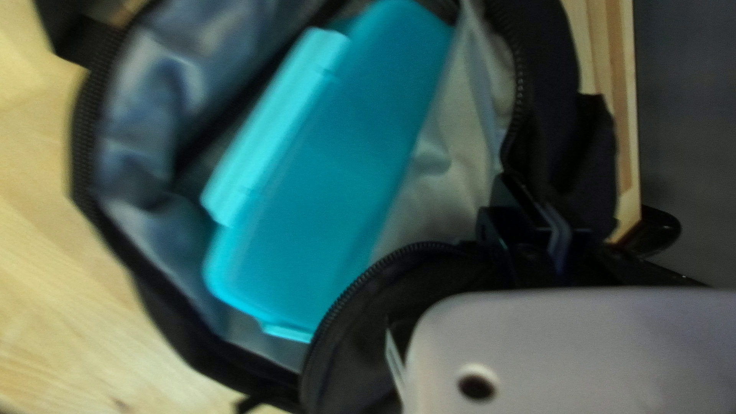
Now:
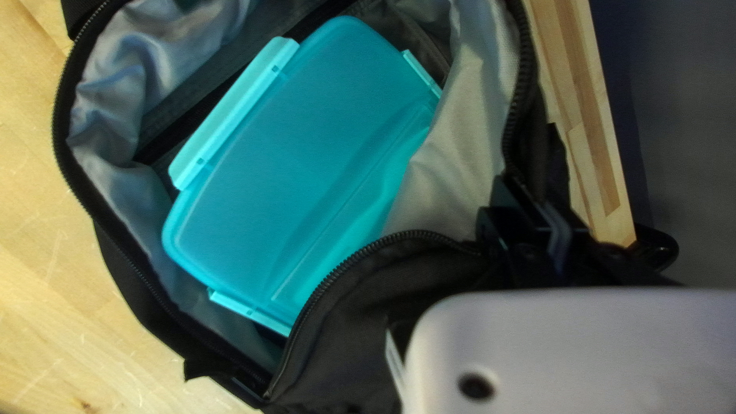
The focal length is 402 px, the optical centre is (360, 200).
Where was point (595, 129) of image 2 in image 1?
[621, 111]
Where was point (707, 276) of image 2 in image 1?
[688, 254]
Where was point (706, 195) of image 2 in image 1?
[699, 178]
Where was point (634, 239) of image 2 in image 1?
[639, 219]
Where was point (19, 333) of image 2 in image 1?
[49, 327]
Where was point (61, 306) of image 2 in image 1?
[98, 295]
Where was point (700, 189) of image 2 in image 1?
[694, 172]
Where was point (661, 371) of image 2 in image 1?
on the gripper
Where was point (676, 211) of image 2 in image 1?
[667, 193]
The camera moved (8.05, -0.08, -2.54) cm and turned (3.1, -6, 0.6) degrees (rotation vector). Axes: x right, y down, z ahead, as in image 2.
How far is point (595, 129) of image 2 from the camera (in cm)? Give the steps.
Match in image 1: (621, 111)
Lens distortion: small
Without the rotation = (621, 111) rotated by (-3.1, 6, -0.6) degrees = (681, 124)
Shift in x = 681 - 595 = 86 px
Pixels from centre = 681 - 360 = 321 px
Depth = (focal length × move right - pixels from centre × move ahead) / shift = (402 × 8.05 - 321 × (-2.54)) / 86 = (3236.1 - (-815.34)) / 86 = 4051.44 / 86 = 47.1 cm
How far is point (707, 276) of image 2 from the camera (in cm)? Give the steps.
Match in image 1: (688, 254)
Lens distortion: small
Without the rotation = (688, 254) rotated by (-3.1, 6, -0.6) degrees = (769, 279)
Shift in x = 769 - 707 = 62 px
Pixels from centre = 769 - 360 = 409 px
Depth = (focal length × move right - pixels from centre × move ahead) / shift = (402 × 8.05 - 409 × (-2.54)) / 62 = (3236.1 - (-1038.86)) / 62 = 4274.96 / 62 = 69.0 cm
